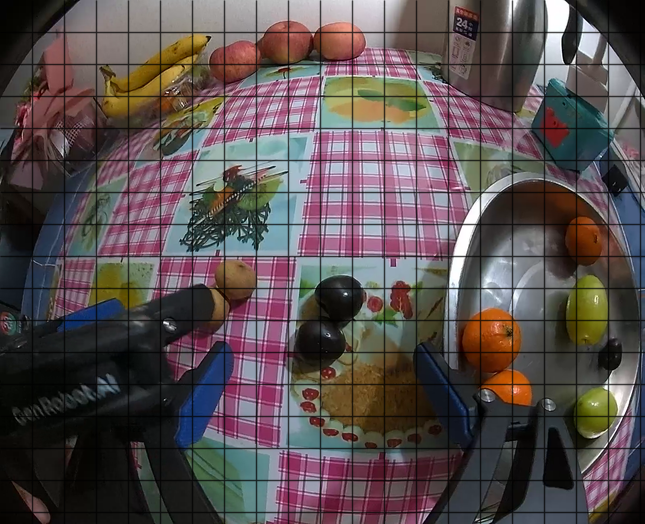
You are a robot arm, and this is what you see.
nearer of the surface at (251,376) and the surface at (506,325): The surface at (506,325)
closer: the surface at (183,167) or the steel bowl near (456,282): The steel bowl near (456,282)
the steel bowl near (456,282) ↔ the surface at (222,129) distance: 264 millimeters
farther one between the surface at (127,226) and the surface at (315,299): The surface at (127,226)
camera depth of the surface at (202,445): 126 millimeters
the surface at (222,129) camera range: 219 millimeters
